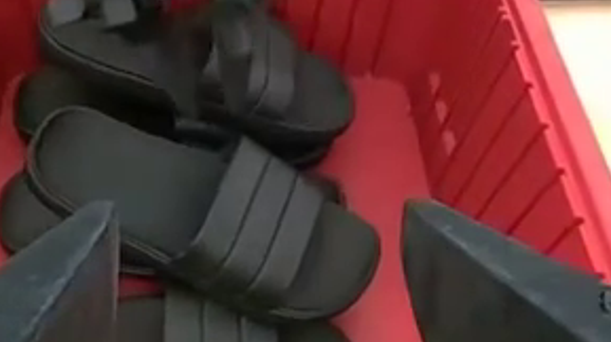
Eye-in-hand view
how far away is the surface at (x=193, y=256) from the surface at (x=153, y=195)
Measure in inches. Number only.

2.1

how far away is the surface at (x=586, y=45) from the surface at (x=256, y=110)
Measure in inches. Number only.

15.9

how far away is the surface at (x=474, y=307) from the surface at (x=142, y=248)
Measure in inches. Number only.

14.9

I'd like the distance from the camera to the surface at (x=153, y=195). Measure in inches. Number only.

18.2

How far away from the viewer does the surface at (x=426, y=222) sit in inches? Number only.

4.0

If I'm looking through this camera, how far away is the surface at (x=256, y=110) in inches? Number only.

20.1

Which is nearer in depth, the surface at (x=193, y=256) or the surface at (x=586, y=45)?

surface at (x=193, y=256)

